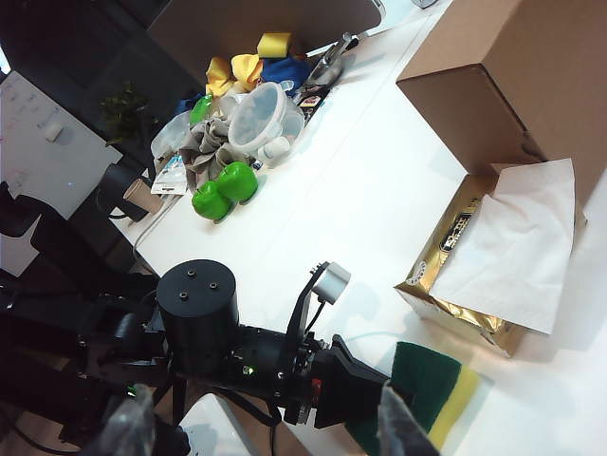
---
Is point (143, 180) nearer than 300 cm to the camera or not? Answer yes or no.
Yes

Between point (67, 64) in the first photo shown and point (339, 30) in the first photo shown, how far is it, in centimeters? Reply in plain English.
Point (339, 30) in the first photo shown and point (67, 64) in the first photo shown sit about 322.0 cm from each other.

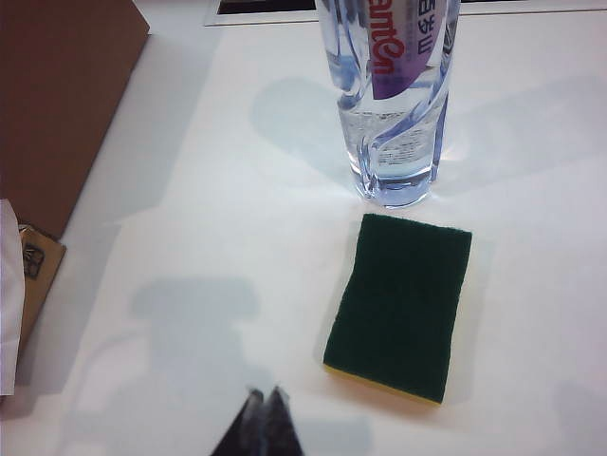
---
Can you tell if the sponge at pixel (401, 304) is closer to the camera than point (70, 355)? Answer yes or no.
Yes

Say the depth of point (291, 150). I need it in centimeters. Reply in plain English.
Looking through the camera, point (291, 150) is about 35.0 cm away.

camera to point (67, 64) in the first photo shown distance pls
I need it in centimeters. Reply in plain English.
The range from the camera to point (67, 64) in the first photo shown is 339.9 cm.

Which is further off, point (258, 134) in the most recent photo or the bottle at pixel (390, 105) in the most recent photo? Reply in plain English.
For point (258, 134) in the most recent photo versus the bottle at pixel (390, 105) in the most recent photo, the deeper object is point (258, 134) in the most recent photo.

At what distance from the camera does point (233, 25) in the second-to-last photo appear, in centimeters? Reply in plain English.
From the lens, point (233, 25) in the second-to-last photo is about 120.4 cm away.

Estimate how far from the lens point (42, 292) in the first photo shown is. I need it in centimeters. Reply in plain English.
The distance from the camera to point (42, 292) in the first photo shown comes out to 38.4 cm.

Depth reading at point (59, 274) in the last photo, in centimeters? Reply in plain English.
Seen from the camera, point (59, 274) in the last photo lies at a depth of 34.6 cm.

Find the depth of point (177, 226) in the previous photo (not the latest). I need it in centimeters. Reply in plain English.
In camera coordinates, point (177, 226) in the previous photo (not the latest) has a depth of 113.2 cm.

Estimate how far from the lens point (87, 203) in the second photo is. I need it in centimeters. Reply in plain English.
From the look of it, point (87, 203) in the second photo is 37.0 cm from the camera.

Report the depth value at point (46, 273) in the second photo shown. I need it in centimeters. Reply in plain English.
From the look of it, point (46, 273) in the second photo shown is 33.3 cm from the camera.

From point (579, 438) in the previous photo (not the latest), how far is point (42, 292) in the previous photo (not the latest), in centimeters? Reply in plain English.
The Euclidean distance from point (579, 438) in the previous photo (not the latest) to point (42, 292) in the previous photo (not the latest) measures 43.1 cm.

